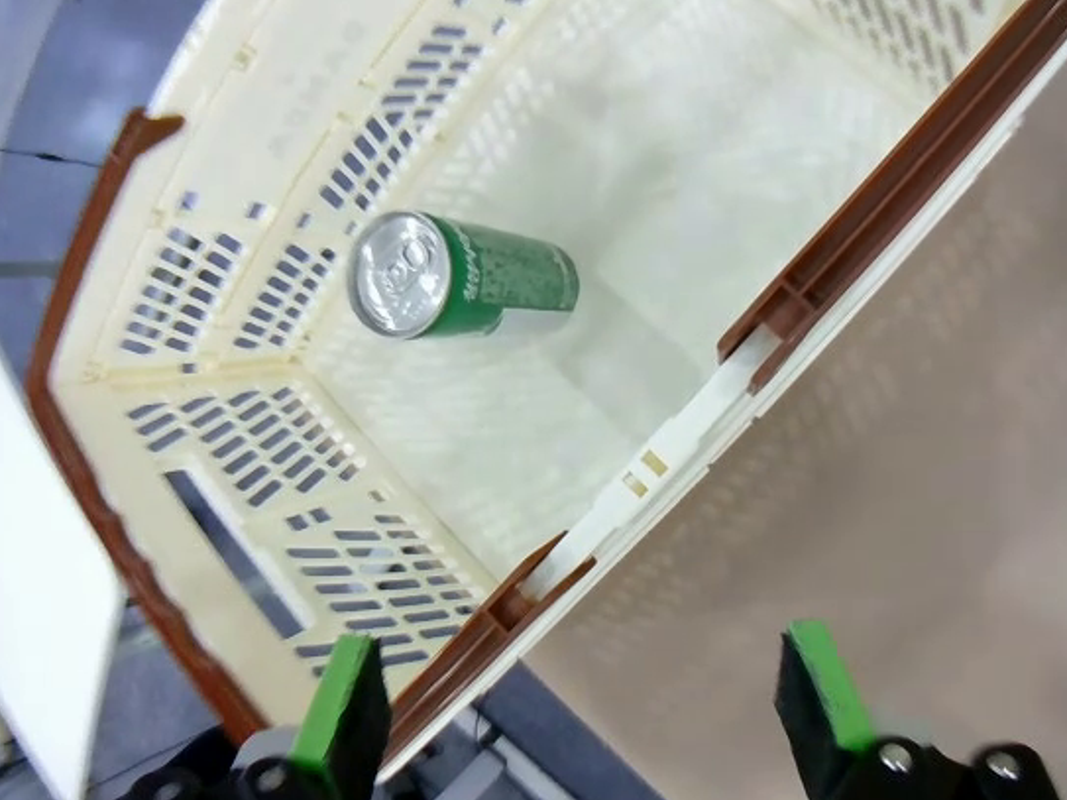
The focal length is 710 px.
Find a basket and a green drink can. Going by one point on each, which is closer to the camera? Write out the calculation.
Basket: at (291, 476), depth ≈ 37.2 cm
Green drink can: at (431, 278), depth ≈ 26.5 cm
Comparison: 26.5 < 37.2
Closer to the camera: green drink can
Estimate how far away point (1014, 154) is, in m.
0.289
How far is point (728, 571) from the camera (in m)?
0.375
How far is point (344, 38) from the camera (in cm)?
27.6
